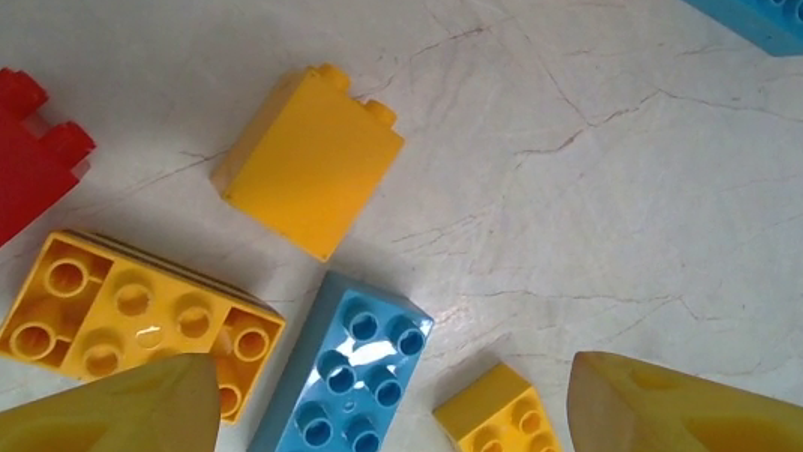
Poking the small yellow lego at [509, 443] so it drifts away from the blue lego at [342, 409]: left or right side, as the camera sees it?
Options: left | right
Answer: left
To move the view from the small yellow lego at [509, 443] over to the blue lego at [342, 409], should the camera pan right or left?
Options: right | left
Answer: left
